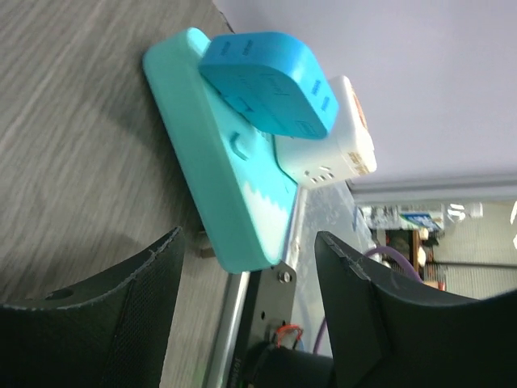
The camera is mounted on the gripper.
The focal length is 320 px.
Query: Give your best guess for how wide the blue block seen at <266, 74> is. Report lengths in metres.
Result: 0.067
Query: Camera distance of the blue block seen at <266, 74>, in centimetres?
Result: 13.1
